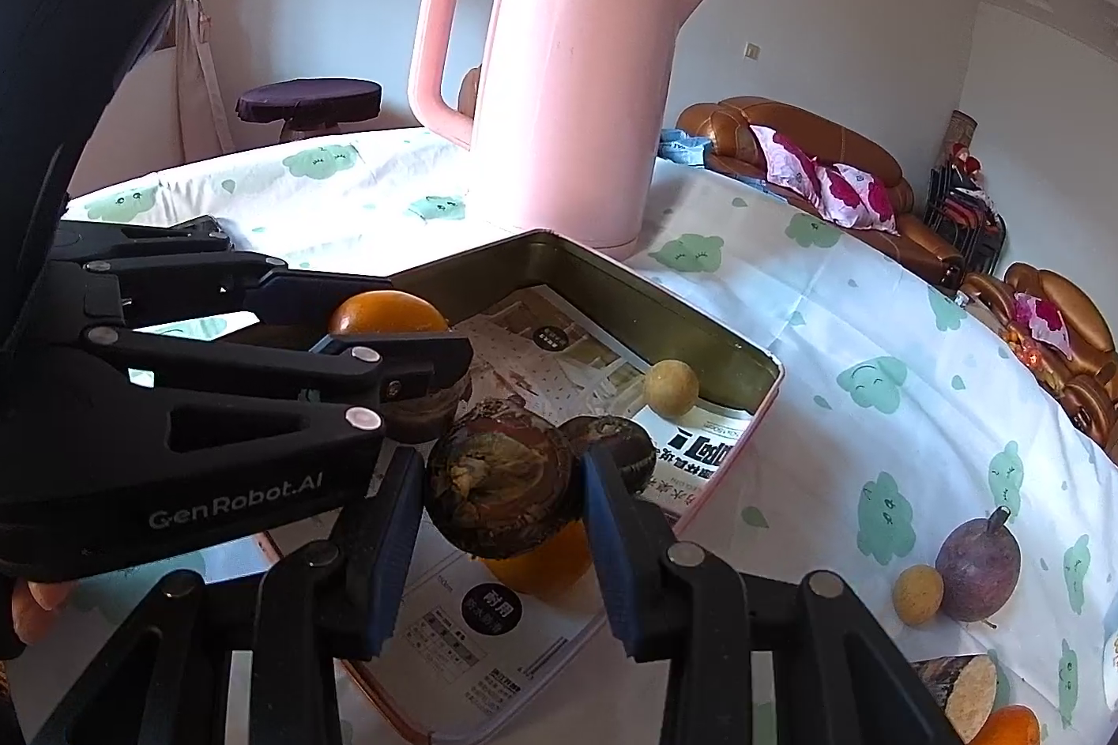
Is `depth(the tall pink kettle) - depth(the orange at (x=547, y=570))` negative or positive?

positive

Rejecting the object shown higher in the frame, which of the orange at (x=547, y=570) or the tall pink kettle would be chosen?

the orange

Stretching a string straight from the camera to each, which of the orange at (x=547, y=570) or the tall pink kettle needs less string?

the orange

